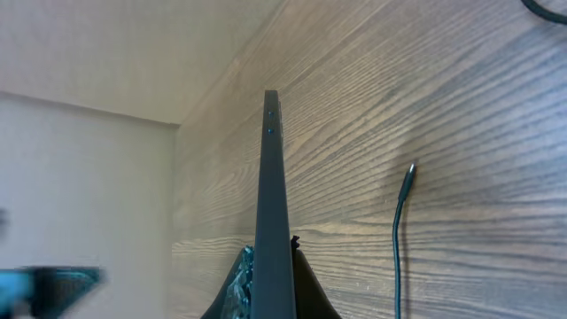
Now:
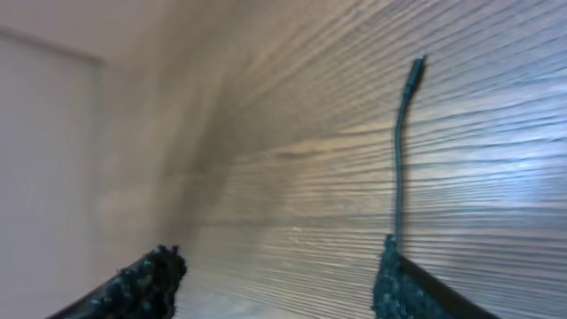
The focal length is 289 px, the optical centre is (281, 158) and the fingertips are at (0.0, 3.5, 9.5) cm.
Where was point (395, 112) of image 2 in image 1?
[396, 210]
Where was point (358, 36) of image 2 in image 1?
[366, 141]
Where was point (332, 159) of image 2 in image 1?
[351, 243]
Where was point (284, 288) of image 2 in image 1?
out of view
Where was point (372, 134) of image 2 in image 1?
[379, 226]
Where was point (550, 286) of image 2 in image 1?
out of view
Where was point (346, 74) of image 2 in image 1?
[359, 171]
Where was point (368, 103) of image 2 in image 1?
[376, 198]
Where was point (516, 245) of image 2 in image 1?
out of view
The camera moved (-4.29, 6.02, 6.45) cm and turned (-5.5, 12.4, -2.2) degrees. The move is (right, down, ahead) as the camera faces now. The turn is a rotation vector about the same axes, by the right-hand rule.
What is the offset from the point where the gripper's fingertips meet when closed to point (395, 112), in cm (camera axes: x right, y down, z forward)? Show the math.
In image 1: (396, 210)
Lens distortion: small
Without the rotation = (396, 210) rotated by (5.5, -12.4, 2.2) degrees = (326, 182)
Shift in y = 182 - 112 = 70 px
Pixels from centre = 182 - 158 = 24 px
Depth = (focal length × move down - pixels from centre × move ahead) / shift = (289 × 6.02 - 24 × 6.45) / 70 = (1739.78 - 154.8) / 70 = 1584.98 / 70 = 22.6 cm
Right of the camera = (x - centre x) × depth / focal length = (395 - 281) × 22.6 / 289 = 8.9 cm
Down from the camera = (y - centre y) × depth / focal length = (112 - 158) × 22.6 / 289 = -3.6 cm
From the fingertips = (right, down, depth) - fingertips = (8.9, -3.6, 22.6) - (0.0, 3.5, 9.5) = (8.9, -7.1, 13.1) cm
Would the fingertips close on that exact spot? no
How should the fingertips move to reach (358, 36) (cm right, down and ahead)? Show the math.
In image 1: (366, 141)
Lens distortion: small
Without the rotation = (366, 141) rotated by (5.5, -12.4, 2.2) degrees = (303, 116)
Shift in y = 116 - 36 = 80 px
Pixels from centre = 116 - 158 = -42 px
Depth = (focal length × move down - pixels from centre × move ahead) / shift = (289 × 6.02 - (-42) × 6.45) / 80 = (1739.78 - (-270.9)) / 80 = 2010.68 / 80 = 25.1 cm
Right of the camera = (x - centre x) × depth / focal length = (358 - 281) × 25.1 / 289 = 6.7 cm
Down from the camera = (y - centre y) × depth / focal length = (36 - 158) × 25.1 / 289 = -10.6 cm
From the fingertips = (right, down, depth) - fingertips = (6.7, -10.6, 25.1) - (0.0, 3.5, 9.5) = (6.7, -14.1, 15.6) cm
Would the fingertips close on that exact spot? no
